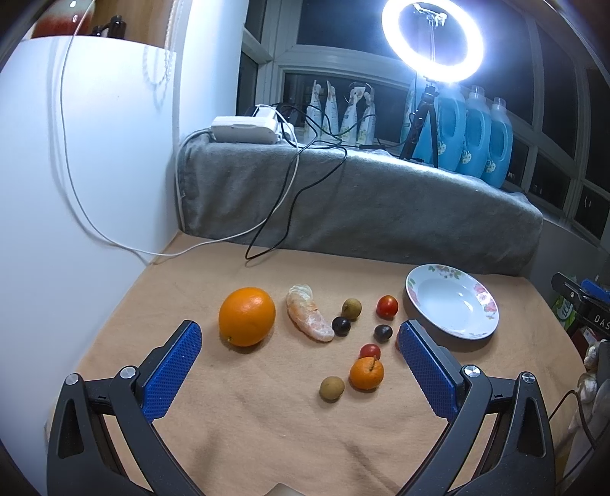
The small mandarin at x=366, y=373 or the empty floral plate at x=452, y=307, farther from camera?

the empty floral plate

Point x=424, y=430 further away than the peeled mandarin at x=310, y=319?

no

Is the white wall at x=117, y=165 set back farther from the camera than point x=317, y=51?

no

How do point x=154, y=176 and point x=291, y=397 compare, which is closer to the camera?

point x=291, y=397

Estimate depth: point x=342, y=128.

76.1 cm

Give the 3D distance separating the empty floral plate at x=452, y=307 and point x=342, y=128.

70.6 cm

How far away from the viewer does point x=319, y=171 sit?

36.6 cm

I need the actual distance from the white wall at x=117, y=165 to point x=253, y=139, not the on-screen one.

23.2 cm

